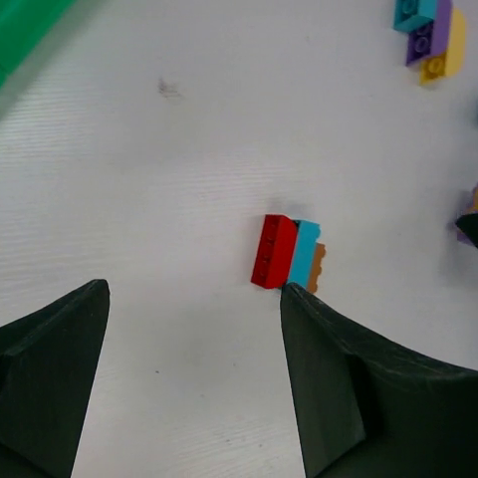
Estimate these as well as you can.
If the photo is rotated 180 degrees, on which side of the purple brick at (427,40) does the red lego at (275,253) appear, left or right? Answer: right
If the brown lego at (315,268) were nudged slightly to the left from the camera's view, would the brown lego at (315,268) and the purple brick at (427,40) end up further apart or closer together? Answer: further apart
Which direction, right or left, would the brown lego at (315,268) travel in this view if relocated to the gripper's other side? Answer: left
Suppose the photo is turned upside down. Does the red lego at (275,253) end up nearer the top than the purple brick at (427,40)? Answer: yes
